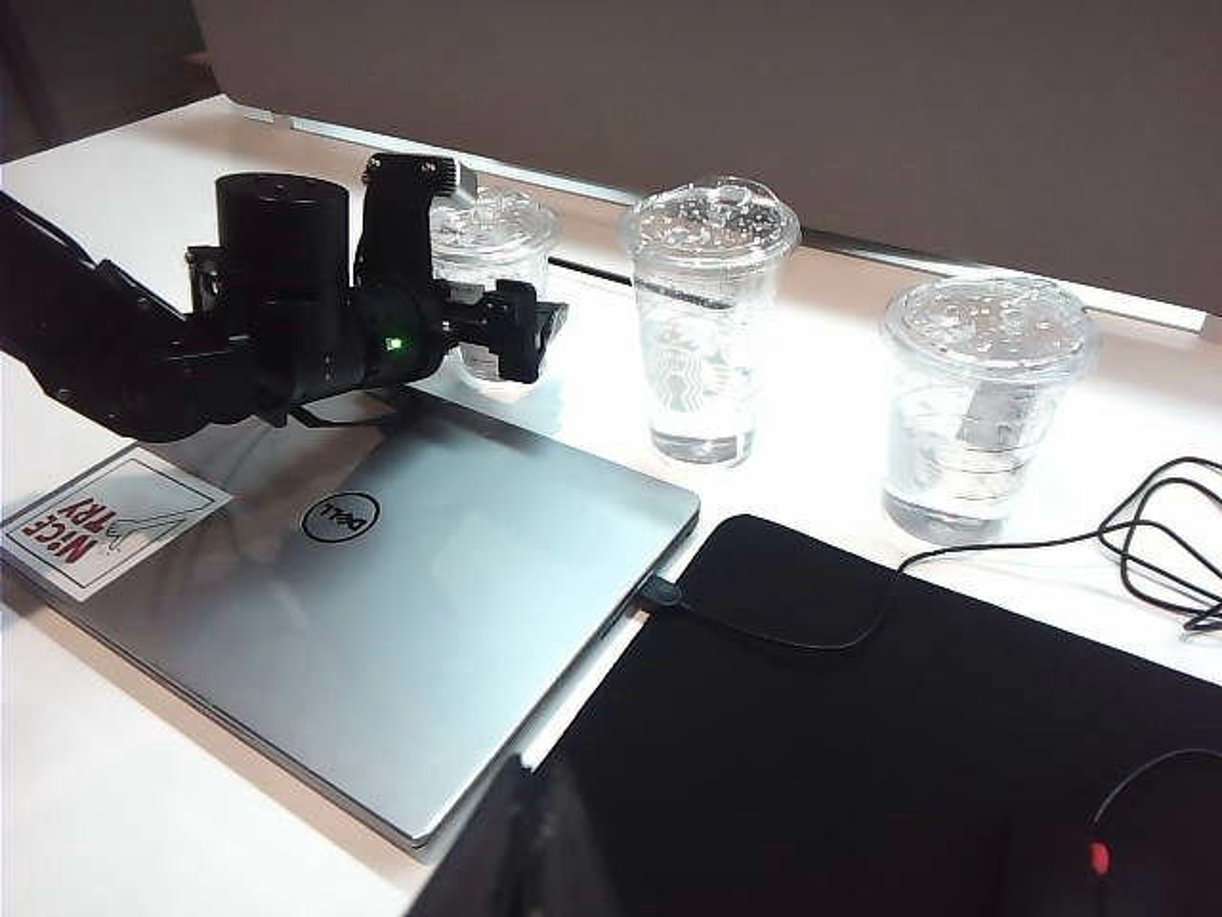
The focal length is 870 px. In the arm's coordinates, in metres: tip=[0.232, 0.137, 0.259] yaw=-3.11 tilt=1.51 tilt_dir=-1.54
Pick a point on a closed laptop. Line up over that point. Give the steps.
Closed laptop: pixel (365, 612)
Where the gripper would land: below the image
Gap right in the image ≈ -0.120 m
Gap up in the image ≈ 0.237 m
Image right, in the arm's axes = (cos(yaw), sin(yaw)) = (cos(-3.11), sin(-3.11)) = (-1.000, -0.032)
Image up, in the arm's axes = (-sin(yaw), cos(yaw)) = (0.032, -1.000)
Move = gap right · image right + gap up · image up = -0.120 · (-1.000, -0.032) + 0.237 · (0.032, -1.000) = (0.128, -0.233) m
New position = tip + move = (0.232, 0.137) + (0.128, -0.233) = (0.360, -0.096) m
Distance to move = √(0.128² + (-0.233)²) = 0.266 m
Lined up already (within 0.02 m)? 0.266 ≥ 0.02, so no
